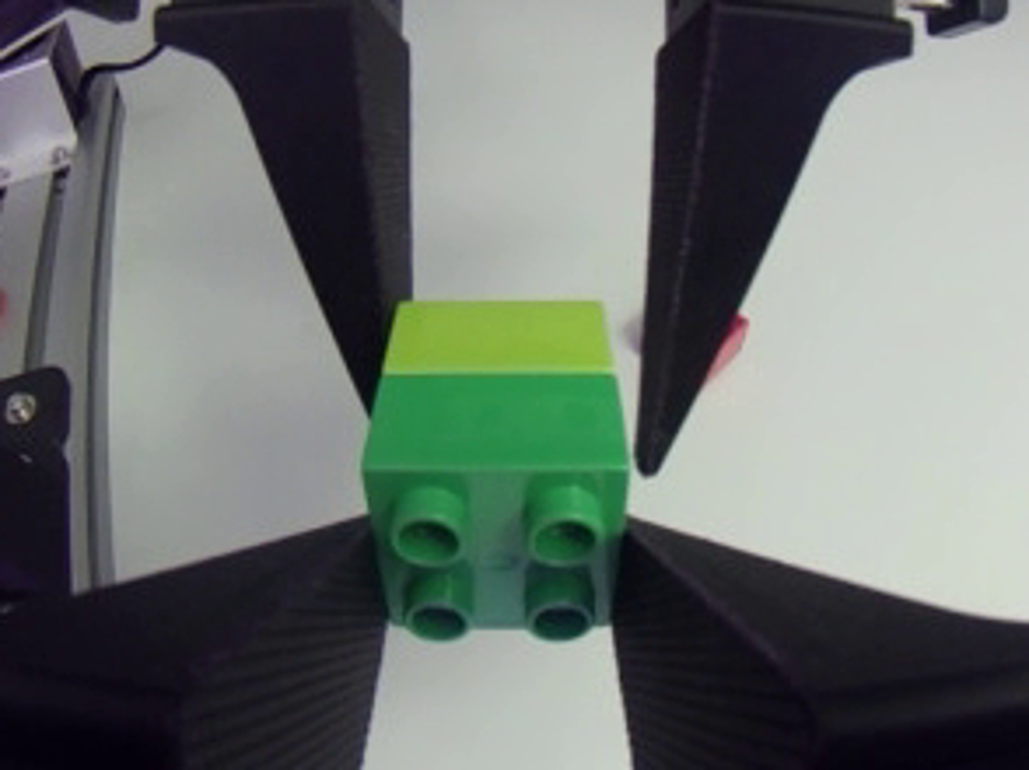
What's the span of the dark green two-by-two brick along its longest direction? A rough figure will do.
2 inches
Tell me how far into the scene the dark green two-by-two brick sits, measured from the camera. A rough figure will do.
4 inches
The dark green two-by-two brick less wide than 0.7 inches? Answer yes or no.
No
